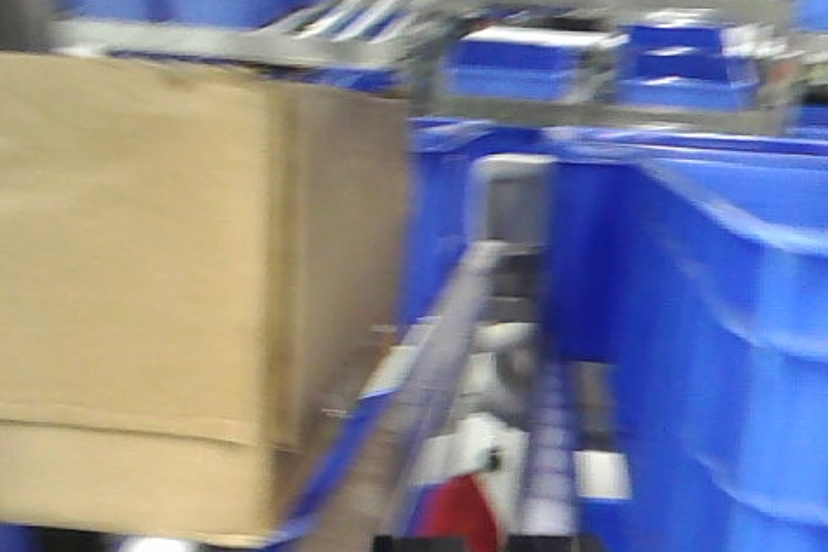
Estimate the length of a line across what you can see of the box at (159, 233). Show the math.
Actual span ≈ 18.6 cm
Edges: (139, 533), (171, 66)
Apparent span = √((171 - 139)² + (533 - 66)²) = 468 px
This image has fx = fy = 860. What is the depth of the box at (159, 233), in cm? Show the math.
Distance from the camera = focal length × actual span / apparent span = 860 × 18.6 / 468 = 34.2 cm
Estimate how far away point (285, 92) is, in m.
0.327
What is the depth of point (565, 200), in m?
0.666
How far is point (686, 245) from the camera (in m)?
0.333
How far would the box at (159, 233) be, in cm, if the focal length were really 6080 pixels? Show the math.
Distance from the camera = focal length × actual span / apparent span = 6080 × 18.6 / 468 = 241.6 cm
